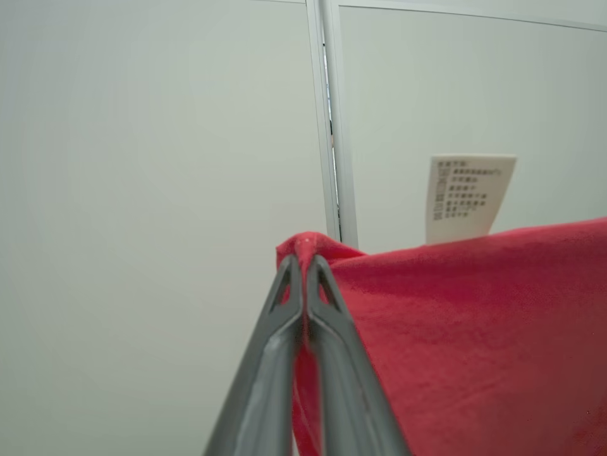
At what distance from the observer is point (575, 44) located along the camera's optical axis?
0.83 meters

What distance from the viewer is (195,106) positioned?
65.7 cm

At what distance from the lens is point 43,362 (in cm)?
57.4

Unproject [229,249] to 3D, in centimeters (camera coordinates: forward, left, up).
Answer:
(66.5, 15.6, -4.8)

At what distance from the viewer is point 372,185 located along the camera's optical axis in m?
0.74

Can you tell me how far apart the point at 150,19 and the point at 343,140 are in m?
0.47

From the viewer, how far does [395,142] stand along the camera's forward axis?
74.4 cm

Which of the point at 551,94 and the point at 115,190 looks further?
the point at 551,94

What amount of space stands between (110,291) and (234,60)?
0.54 metres

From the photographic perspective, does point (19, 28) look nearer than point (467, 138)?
Yes

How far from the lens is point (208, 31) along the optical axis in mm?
666

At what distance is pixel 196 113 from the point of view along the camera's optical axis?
65.7cm

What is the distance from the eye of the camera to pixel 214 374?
2.124 feet

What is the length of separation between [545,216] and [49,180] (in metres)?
1.18

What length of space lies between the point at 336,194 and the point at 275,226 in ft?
0.53

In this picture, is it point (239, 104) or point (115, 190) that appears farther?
point (239, 104)

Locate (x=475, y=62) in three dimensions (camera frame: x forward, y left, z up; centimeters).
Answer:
(77.3, -43.4, 41.7)

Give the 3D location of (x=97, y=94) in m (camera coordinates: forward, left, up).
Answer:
(0.616, 0.403, 0.263)

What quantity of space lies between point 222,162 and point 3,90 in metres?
0.42

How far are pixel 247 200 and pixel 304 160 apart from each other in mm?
157

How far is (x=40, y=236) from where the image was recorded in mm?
581
